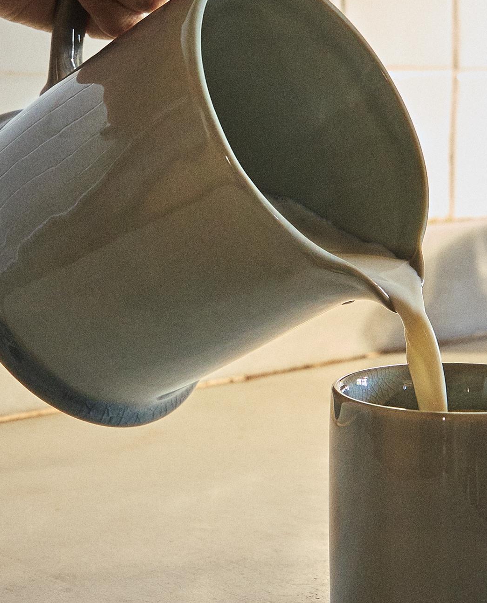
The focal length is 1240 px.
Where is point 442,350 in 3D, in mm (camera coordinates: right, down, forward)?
(177, 43, 1098)

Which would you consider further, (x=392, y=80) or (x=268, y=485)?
(x=268, y=485)

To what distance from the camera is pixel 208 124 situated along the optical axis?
1.30 ft

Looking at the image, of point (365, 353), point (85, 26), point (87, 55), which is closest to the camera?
point (85, 26)

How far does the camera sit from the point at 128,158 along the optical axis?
41 centimetres

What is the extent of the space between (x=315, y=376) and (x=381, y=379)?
0.47m

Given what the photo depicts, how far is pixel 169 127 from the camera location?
0.40 m

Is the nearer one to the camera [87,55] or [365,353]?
[87,55]

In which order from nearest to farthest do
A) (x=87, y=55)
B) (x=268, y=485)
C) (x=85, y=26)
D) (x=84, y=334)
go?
(x=84, y=334) → (x=85, y=26) → (x=268, y=485) → (x=87, y=55)

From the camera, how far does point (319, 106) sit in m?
0.51

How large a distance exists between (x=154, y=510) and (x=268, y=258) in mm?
304

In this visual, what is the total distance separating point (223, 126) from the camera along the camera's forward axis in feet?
1.71

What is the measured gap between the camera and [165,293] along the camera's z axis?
0.41 m

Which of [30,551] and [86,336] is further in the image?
[30,551]

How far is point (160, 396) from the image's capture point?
1.64 ft

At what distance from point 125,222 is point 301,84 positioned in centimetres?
13

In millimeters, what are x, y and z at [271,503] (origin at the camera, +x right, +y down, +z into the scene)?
(15, 109, 677)

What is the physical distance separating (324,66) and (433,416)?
6.0 inches

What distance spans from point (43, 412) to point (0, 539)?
0.25 meters

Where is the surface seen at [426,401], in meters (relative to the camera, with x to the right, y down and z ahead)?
(0.07, 0.04, 0.48)

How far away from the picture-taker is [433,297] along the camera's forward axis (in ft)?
3.57

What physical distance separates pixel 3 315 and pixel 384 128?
0.17 metres

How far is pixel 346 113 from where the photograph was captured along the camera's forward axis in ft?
1.65
